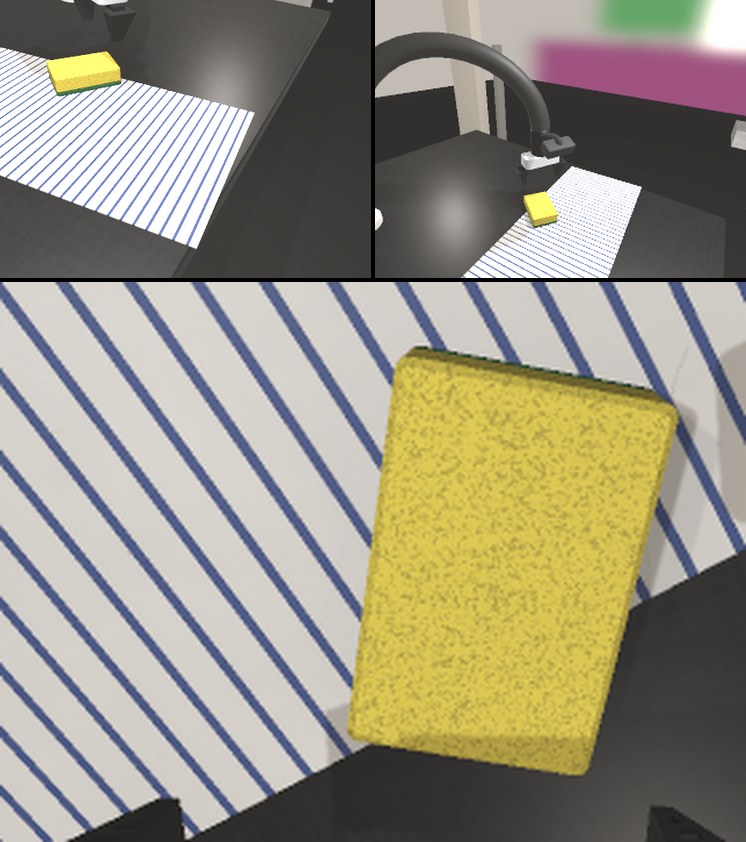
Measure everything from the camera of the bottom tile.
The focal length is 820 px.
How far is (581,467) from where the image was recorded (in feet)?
0.605

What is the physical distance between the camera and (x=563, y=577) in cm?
19.4

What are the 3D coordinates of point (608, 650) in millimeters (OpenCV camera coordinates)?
(58, 22, 198)

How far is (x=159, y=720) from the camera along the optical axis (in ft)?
0.848

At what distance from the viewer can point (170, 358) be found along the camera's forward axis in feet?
0.726

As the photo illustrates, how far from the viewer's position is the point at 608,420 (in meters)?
0.180

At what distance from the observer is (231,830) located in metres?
0.271

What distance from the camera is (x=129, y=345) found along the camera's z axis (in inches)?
8.72

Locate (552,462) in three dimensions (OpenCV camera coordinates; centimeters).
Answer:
(4.1, -2.3, 18.5)

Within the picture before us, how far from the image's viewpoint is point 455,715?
0.210 meters

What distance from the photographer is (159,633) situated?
24.9 centimetres
